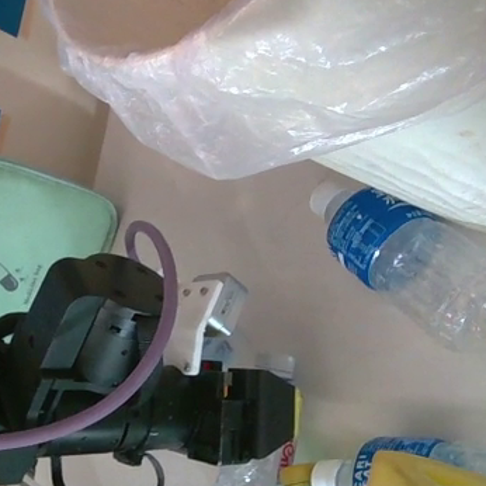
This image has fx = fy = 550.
Q: Which way do you shift the gripper sideways to widen the gap between it and the white cap located at 323,479?
A: Left
Q: Left or right in the image: which way should the yellow cap located at 292,476 be moved to line up with the gripper?
A: Left
Q: To decrease the distance from the white cap located at 323,479, which vertical direction in the image should the gripper take?
A: Down
